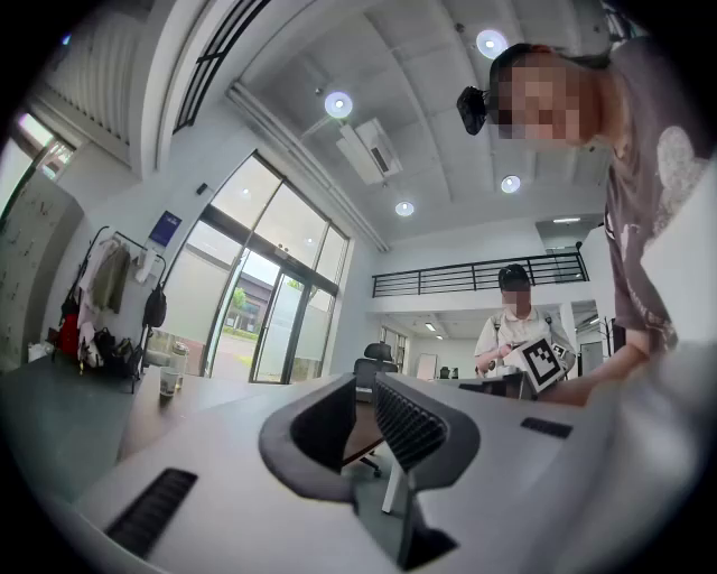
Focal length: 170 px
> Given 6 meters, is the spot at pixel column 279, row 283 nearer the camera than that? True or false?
True.
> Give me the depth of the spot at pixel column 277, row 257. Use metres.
3.14
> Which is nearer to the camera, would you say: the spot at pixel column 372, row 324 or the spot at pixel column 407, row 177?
spot at pixel column 407, row 177
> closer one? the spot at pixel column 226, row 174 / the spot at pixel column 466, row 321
spot at pixel column 226, row 174
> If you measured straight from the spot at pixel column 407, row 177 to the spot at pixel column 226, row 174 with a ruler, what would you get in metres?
4.16
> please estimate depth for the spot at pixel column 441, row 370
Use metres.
5.91
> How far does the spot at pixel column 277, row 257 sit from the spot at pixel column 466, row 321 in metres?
5.38
